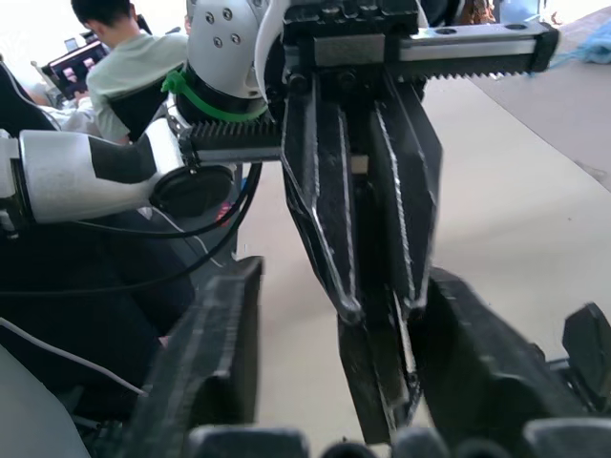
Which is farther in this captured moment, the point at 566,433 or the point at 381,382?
the point at 381,382

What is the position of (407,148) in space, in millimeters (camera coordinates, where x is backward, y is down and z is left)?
(-87, -18, -23)

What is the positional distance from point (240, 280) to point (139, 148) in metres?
0.235

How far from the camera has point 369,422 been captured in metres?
0.092

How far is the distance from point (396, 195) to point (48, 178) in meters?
0.260

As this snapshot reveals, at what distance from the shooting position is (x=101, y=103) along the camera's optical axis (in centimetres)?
114.3

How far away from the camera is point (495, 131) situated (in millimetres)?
465

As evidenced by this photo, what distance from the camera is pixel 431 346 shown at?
0.072 metres

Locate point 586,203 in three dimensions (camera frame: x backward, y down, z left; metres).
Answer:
(-0.333, -0.018, -0.249)

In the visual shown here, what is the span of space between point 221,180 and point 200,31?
0.395 ft

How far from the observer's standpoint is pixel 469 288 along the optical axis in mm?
72

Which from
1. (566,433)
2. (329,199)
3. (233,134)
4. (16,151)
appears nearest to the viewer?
(566,433)

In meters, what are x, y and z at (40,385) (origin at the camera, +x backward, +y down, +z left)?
(-0.297, 0.130, 0.217)

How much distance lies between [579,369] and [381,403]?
145 mm

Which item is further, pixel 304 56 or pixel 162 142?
pixel 162 142

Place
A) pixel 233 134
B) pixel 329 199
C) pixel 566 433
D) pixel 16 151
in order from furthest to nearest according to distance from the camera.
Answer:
pixel 16 151 > pixel 233 134 > pixel 329 199 > pixel 566 433

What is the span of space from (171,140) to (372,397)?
23.3 centimetres

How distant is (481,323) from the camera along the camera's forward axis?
67mm

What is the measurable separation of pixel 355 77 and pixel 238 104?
14.2 cm

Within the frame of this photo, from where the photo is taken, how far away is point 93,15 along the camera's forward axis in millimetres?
1172

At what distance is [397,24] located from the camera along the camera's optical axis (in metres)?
0.097

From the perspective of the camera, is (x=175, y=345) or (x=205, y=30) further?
(x=205, y=30)

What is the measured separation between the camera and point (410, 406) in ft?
0.286
